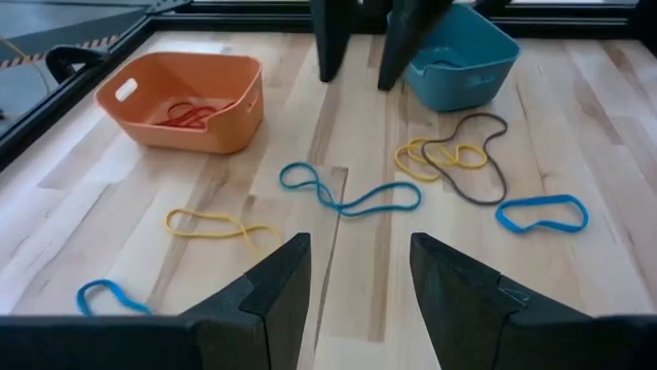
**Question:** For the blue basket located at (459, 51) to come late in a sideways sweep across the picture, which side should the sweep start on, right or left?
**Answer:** left

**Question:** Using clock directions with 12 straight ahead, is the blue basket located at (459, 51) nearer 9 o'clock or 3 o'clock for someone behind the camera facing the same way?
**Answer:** 3 o'clock

